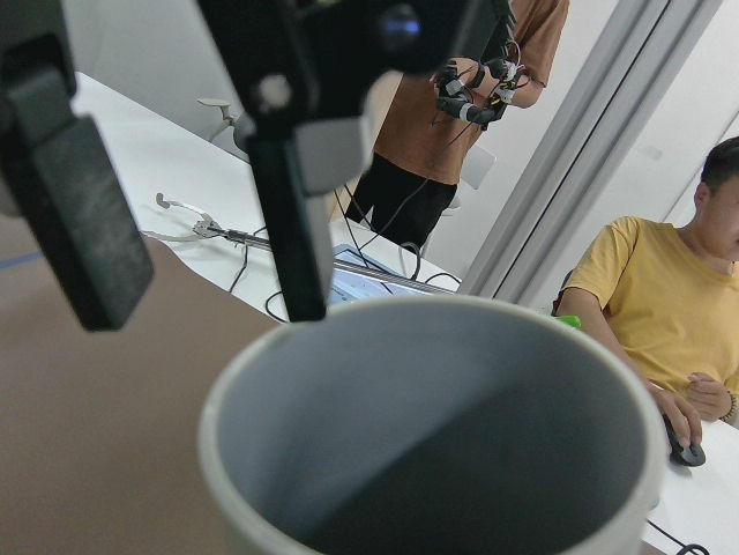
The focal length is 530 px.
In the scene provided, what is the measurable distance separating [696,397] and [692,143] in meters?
1.358

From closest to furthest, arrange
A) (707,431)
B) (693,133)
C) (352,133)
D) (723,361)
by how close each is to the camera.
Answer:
(352,133) < (707,431) < (723,361) < (693,133)

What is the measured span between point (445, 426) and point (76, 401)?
0.342 m

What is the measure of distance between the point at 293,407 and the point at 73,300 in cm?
5.9

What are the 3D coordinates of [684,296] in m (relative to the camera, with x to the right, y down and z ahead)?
(0.728, 0.048, 1.240)

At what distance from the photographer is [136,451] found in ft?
1.230

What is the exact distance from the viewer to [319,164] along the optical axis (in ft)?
0.375

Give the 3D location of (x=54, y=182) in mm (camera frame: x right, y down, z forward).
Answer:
(-66, -20, 112)

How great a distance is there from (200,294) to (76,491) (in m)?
0.267

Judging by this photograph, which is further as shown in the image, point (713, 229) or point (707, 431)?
point (713, 229)

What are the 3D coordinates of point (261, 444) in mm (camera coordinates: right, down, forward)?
(-26, 40, 126)

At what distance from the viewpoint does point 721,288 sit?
1.264 metres

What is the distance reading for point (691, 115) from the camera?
203.0 cm

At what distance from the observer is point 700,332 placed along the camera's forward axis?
1229 millimetres

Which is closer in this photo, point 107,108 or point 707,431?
point 707,431

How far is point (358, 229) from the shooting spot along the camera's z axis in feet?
4.067

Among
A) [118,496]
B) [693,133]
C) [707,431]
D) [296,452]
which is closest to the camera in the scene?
[296,452]

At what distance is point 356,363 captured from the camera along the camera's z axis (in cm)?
13.8

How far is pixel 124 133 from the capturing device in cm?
116.8

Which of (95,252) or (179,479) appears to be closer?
(95,252)

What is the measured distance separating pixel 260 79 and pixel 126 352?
41.6 cm

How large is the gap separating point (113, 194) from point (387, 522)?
0.384 feet

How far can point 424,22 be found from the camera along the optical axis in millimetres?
95
